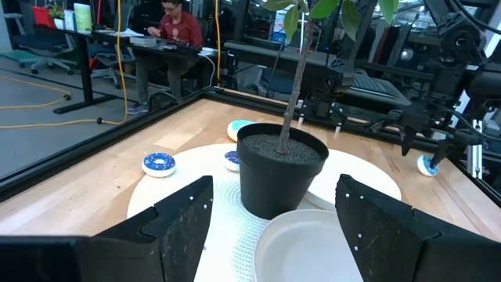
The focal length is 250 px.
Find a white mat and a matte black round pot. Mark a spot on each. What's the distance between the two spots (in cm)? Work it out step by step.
White mat: at (228, 204), depth ≈ 35.5 cm
Matte black round pot: at (281, 168), depth ≈ 28.8 cm
Difference across the image ≈ 8.8 cm
Depth difference = 35.5 - 28.8 = 6.7 cm
Total distance = √(difference across the image² + depth difference²) = √(8.8² + 6.7²) = 11.1 cm
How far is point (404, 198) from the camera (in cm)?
45.2
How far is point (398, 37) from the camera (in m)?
3.07
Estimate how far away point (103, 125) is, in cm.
230.7
